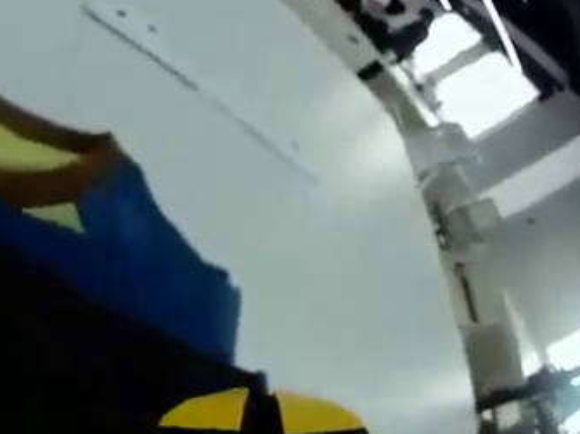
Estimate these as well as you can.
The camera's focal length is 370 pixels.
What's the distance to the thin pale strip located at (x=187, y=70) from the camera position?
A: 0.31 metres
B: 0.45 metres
A
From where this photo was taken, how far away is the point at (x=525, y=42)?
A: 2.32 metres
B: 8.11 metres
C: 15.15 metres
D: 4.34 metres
D
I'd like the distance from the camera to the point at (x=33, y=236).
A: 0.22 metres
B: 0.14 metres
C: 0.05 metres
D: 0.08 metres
B
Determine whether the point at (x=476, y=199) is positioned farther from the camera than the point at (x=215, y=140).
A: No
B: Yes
B
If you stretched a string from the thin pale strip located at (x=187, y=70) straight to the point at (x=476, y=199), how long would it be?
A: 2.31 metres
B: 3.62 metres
B
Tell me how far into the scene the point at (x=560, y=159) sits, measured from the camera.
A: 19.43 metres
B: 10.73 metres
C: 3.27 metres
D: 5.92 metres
C
